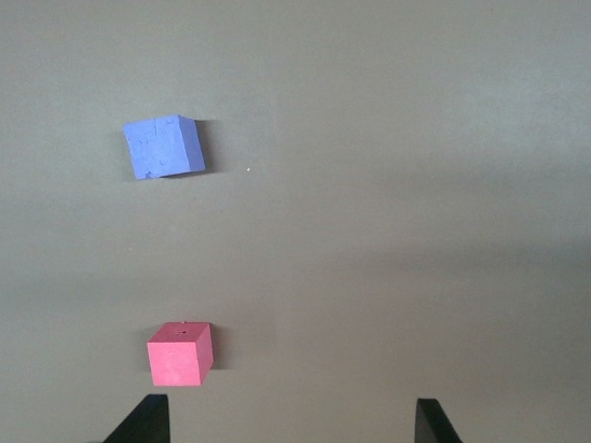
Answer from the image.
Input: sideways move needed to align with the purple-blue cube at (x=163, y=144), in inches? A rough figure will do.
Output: 6 in to the left
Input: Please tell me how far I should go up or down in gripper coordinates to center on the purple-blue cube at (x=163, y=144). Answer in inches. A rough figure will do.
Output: 6 in up
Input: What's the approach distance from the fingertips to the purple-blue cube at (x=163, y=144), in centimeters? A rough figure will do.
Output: 29 cm
